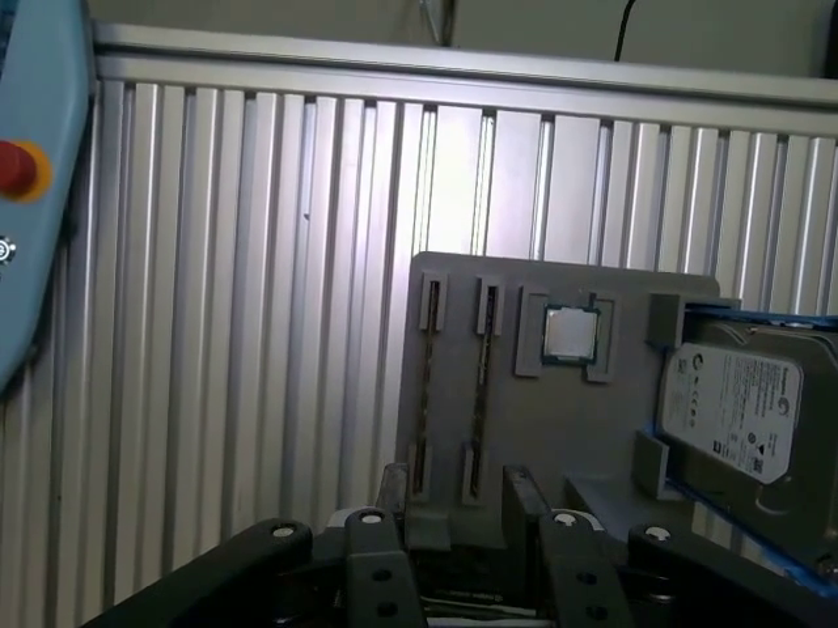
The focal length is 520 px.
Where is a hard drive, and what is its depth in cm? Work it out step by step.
Position in the image: (749, 385)
Edges: (747, 314), (747, 530)
Size in pixels = 530 − 314 = 216 px
Real size ≈ 10.6 cm
Depth = focal length × real size ÷ size in pixels = 520 × 10.6 ÷ 216 = 25.5 cm
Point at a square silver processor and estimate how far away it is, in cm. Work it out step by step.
Position in the image: (568, 326)
Edges: (569, 361), (572, 307)
Size in pixels = √((572 − 569)² + (361 − 307)²) = 54 px
Real size ≈ 3.4 cm
Depth = focal length × real size ÷ size in pixels = 520 × 3.4 ÷ 54 = 32.7 cm
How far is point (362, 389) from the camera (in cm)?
35.0
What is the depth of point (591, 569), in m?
0.09
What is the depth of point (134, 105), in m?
0.34
